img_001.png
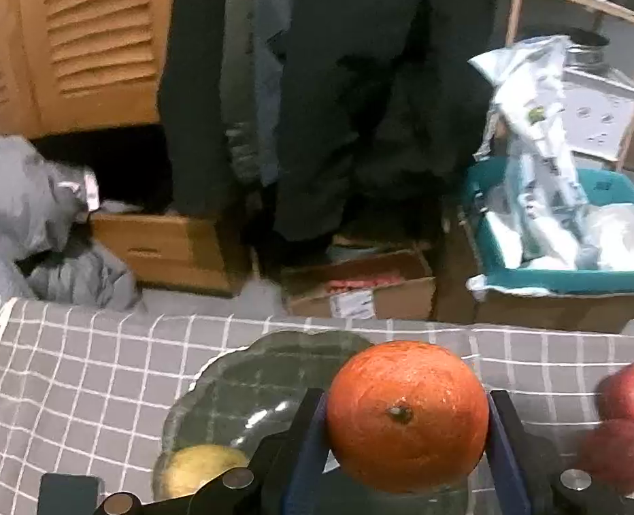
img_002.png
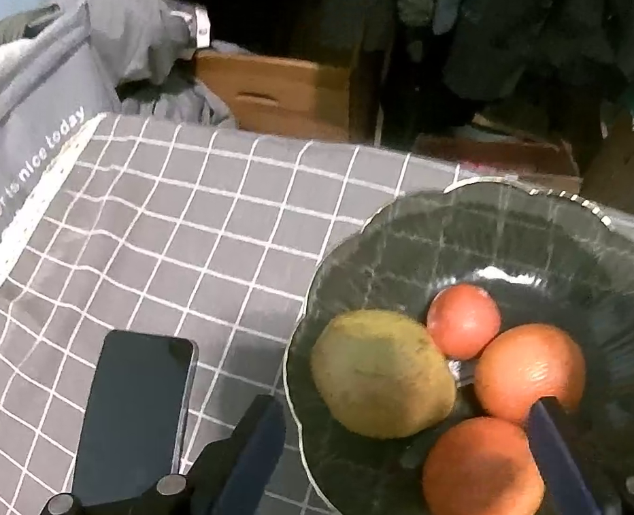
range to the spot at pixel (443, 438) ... 190 millimetres
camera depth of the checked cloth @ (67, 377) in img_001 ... 383 millimetres
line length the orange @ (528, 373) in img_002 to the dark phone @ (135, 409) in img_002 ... 236 millimetres
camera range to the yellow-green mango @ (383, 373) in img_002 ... 189 millimetres
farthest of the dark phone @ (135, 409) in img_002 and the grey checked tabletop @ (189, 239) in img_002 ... the grey checked tabletop
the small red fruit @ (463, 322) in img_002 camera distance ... 221 millimetres
